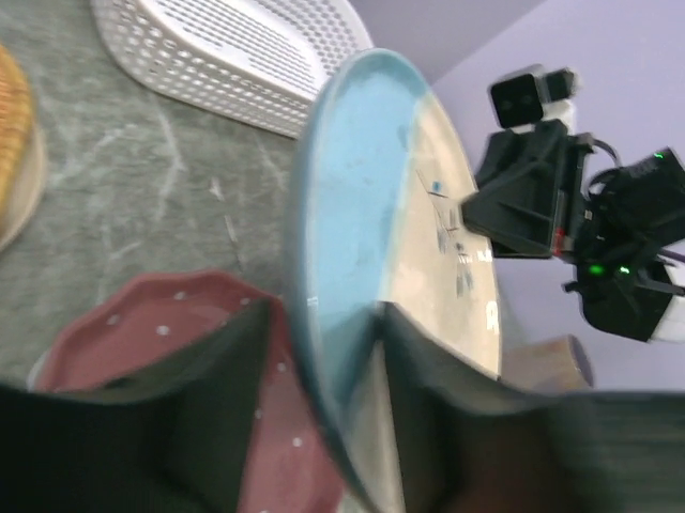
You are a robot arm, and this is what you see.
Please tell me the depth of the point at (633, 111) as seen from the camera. 0.709 m
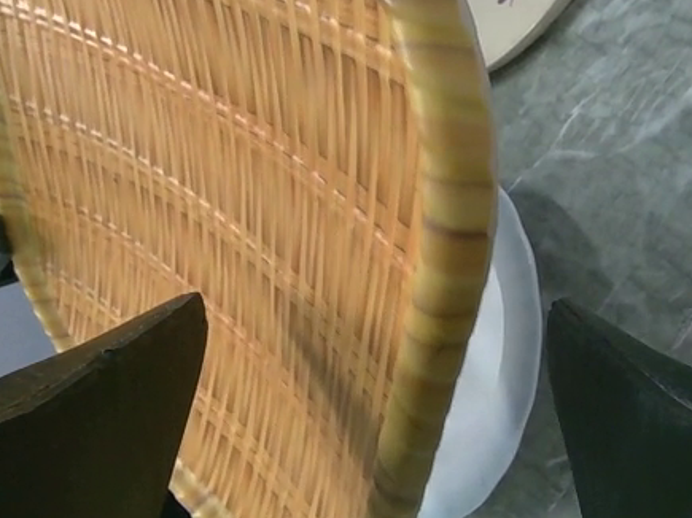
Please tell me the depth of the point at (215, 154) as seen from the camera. 0.152 m
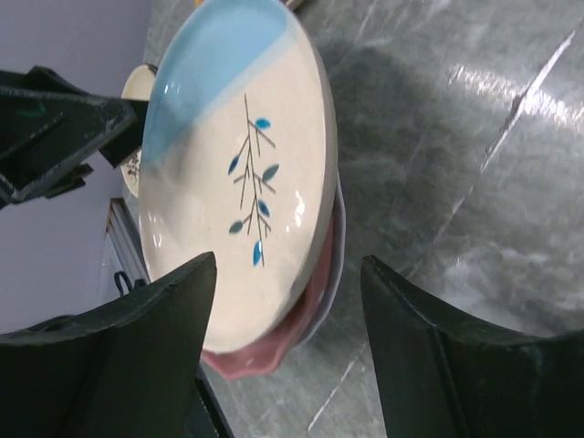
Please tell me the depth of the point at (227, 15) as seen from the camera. 0.205 m
